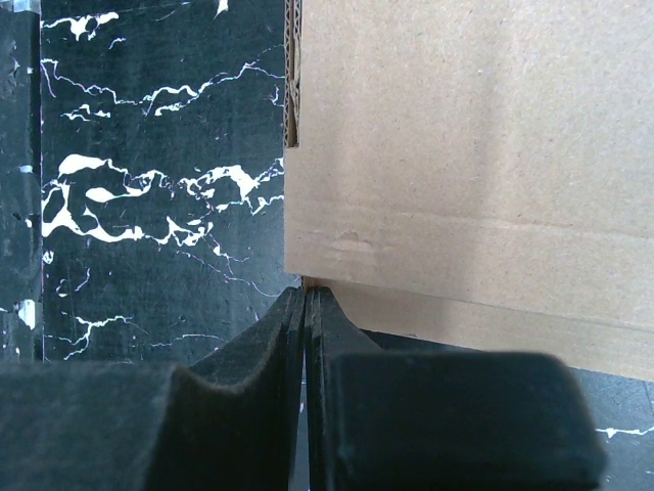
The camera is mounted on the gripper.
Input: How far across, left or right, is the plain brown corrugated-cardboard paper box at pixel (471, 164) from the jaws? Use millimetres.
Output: right 47
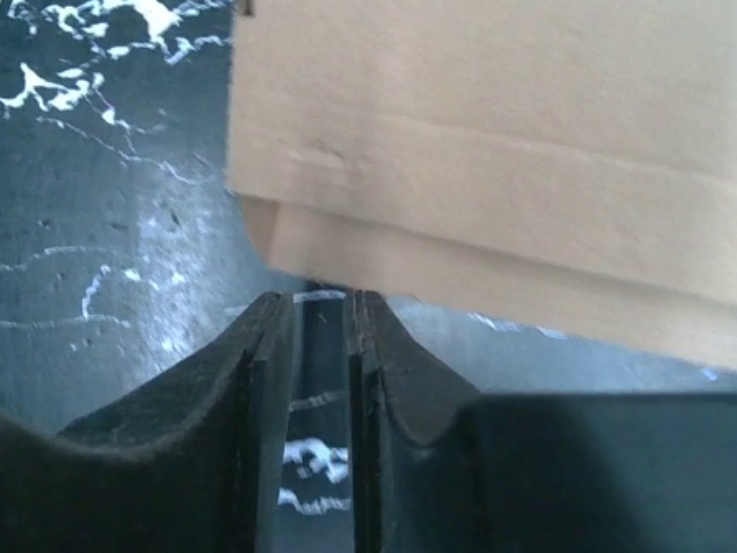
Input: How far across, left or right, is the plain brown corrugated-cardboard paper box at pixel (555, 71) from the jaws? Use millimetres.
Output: right 49
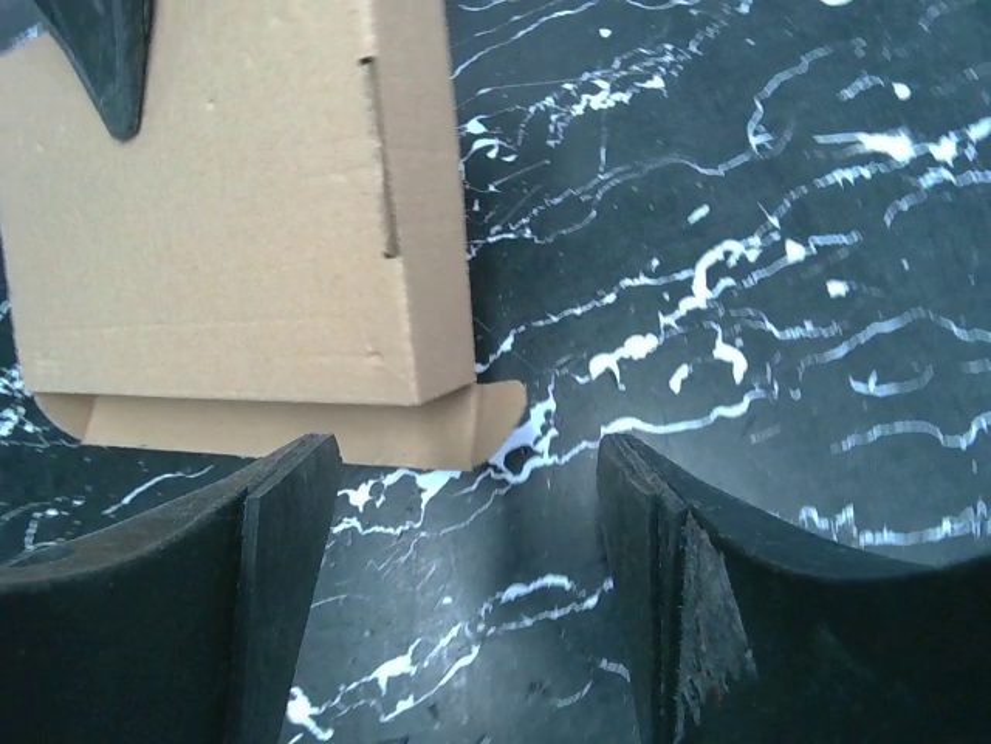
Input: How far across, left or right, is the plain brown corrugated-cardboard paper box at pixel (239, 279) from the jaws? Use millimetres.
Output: left 72
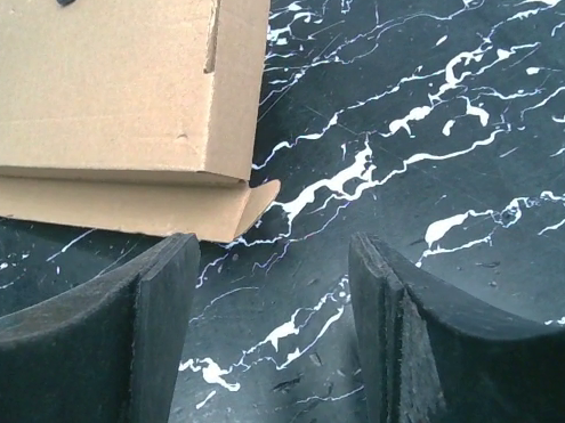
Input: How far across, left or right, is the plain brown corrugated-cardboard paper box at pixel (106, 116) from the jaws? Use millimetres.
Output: left 78
